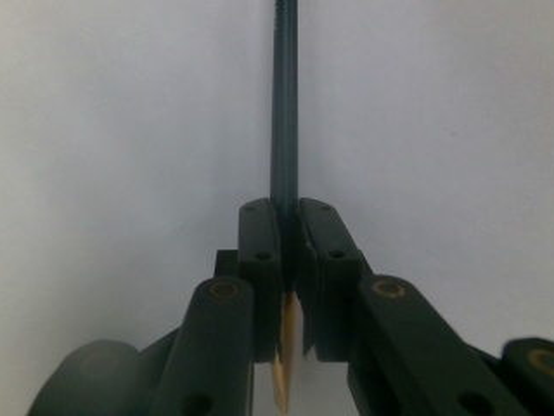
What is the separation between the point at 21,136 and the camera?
11.4 cm

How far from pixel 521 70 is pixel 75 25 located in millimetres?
136

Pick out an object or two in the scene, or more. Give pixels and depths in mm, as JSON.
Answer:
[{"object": "pencil", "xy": [284, 130], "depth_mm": 105}]

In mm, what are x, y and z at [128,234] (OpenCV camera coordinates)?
(-48, 9, 118)

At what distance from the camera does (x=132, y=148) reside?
0.115m

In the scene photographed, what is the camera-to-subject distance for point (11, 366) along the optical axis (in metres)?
0.121

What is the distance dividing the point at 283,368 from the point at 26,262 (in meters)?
0.090

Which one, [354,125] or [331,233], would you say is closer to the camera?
[331,233]

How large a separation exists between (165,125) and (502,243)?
111 millimetres

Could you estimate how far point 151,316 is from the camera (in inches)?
4.73

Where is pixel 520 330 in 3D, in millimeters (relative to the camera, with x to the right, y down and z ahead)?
(76, 39, 123)

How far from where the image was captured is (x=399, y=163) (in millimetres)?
118

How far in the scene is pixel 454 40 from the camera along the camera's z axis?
11.5 cm

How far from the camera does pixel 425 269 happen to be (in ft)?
0.396

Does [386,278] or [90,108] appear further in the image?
[90,108]

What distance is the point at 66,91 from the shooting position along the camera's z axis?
0.113m

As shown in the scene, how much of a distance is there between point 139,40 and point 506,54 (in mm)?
110
